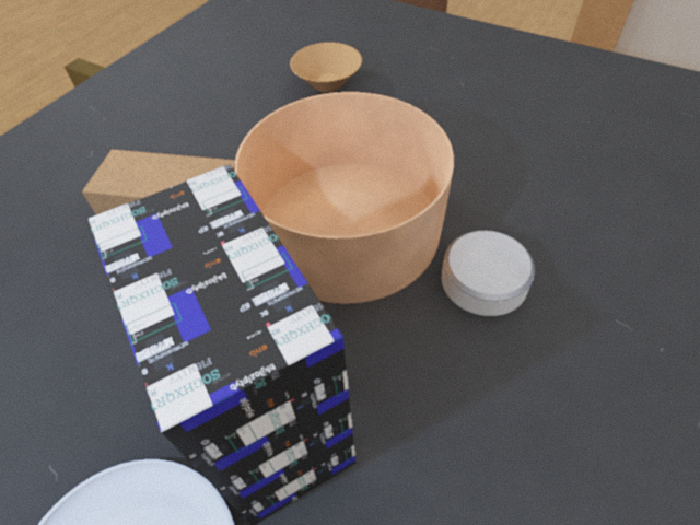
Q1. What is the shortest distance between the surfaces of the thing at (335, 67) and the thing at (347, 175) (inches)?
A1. Roughly 5.1 inches

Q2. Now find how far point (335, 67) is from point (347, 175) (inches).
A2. Roughly 9.0 inches

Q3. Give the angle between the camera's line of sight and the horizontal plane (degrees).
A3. Roughly 52°

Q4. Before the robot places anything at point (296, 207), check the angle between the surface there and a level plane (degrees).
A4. Roughly 0°

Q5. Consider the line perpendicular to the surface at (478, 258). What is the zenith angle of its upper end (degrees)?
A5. Roughly 0°

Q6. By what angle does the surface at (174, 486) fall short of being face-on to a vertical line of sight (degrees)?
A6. Roughly 25°

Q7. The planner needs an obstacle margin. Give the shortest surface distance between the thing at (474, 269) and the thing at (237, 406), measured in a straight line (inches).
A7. Roughly 6.2 inches

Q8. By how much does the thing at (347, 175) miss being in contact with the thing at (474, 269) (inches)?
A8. Roughly 0.5 inches

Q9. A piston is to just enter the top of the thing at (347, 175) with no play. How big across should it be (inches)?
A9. Roughly 8.0 inches

